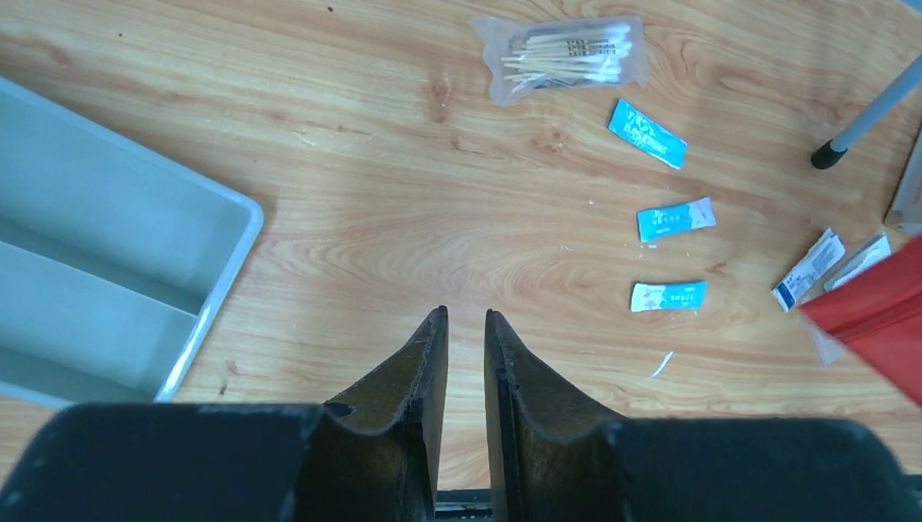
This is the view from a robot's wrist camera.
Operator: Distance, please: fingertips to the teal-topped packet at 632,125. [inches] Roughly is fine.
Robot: I'd put it at 11 inches.
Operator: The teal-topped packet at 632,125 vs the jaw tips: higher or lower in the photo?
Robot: The teal-topped packet at 632,125 is higher in the photo.
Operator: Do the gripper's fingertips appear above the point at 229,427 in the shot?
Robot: Yes.
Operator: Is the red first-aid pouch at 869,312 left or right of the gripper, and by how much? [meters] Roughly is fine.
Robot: Best guess: 0.24 meters to the right.
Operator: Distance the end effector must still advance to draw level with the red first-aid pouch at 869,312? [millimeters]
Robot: 71 millimeters more.
